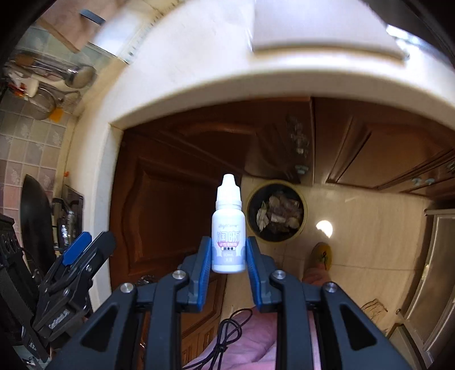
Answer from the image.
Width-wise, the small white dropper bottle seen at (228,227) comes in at 2.4 centimeters.
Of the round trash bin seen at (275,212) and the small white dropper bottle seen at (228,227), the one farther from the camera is the round trash bin.
